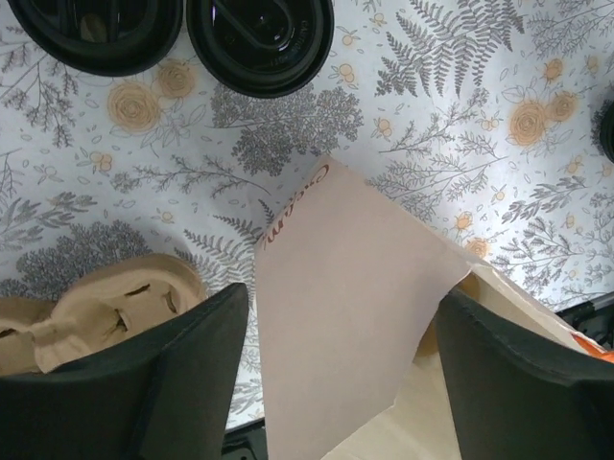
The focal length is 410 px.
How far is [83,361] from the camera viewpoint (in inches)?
3.23

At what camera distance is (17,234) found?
0.37 meters

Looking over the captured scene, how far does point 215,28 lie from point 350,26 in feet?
0.49

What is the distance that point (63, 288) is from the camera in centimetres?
38.5

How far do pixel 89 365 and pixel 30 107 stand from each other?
1.100 feet

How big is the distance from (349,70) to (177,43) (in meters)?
0.14

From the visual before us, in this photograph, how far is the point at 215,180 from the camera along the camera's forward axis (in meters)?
0.38

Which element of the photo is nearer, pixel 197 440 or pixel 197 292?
pixel 197 440

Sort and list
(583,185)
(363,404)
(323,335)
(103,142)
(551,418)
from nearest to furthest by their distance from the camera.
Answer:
(551,418) < (363,404) < (323,335) < (103,142) < (583,185)

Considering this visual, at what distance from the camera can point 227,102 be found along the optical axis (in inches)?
14.07

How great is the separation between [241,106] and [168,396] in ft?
1.02

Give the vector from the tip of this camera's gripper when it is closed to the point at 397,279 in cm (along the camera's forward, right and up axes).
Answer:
(1.2, 2.3, 0.1)

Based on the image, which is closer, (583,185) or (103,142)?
(103,142)

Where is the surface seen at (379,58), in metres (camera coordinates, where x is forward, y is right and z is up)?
(0.363, 0.065, 0.152)

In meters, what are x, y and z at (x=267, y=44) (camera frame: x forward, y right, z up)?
(0.251, -0.023, 0.111)

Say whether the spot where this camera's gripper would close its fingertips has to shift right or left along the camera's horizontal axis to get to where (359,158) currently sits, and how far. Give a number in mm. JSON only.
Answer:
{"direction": "right", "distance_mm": 37}

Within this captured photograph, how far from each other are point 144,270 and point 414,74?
0.28 meters

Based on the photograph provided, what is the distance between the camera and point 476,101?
0.39m

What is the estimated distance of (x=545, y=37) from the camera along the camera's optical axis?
376 mm

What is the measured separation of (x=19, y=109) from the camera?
34.0cm

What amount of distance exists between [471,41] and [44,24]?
1.074 ft

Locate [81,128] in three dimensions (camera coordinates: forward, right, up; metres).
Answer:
(0.349, -0.180, 0.081)

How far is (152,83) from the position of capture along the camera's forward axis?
346 millimetres

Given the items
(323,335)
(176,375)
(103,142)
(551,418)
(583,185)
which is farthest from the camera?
(583,185)

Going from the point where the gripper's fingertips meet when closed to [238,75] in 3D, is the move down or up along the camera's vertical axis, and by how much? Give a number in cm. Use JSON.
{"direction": "up", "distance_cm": 11.5}

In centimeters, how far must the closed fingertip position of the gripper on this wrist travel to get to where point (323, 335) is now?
3.9
